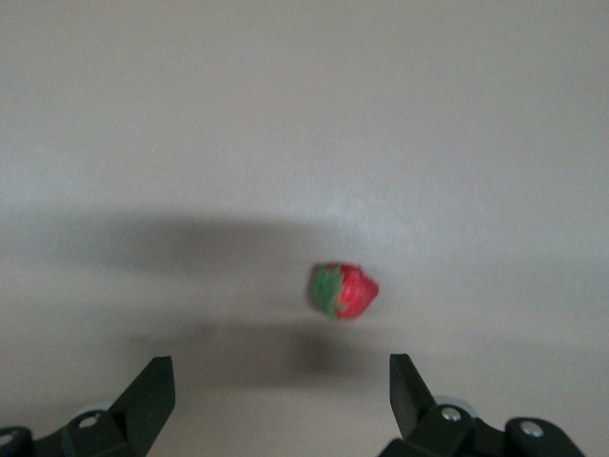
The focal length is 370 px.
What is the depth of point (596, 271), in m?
0.220
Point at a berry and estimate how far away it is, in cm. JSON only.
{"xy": [343, 290], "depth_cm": 18.5}
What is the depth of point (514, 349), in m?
0.217
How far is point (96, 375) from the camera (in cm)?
20.6
